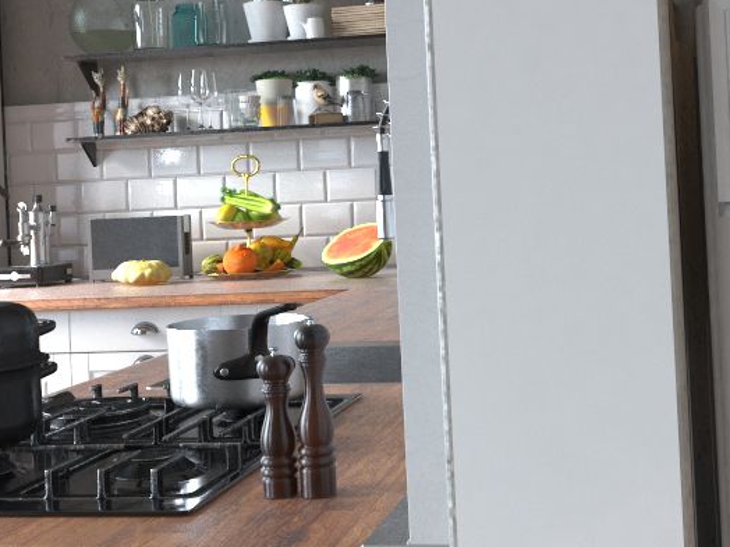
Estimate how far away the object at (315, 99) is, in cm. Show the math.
Edges: (308, 68), (308, 122)
Physical span ≈ 19.5 cm
Span in pixels = 122 − 68 = 54 px
Focal length ≈ 1230 px
Distance = focal length × physical span / span in pixels = 1230 × 19.5 / 54 = 444.2 cm
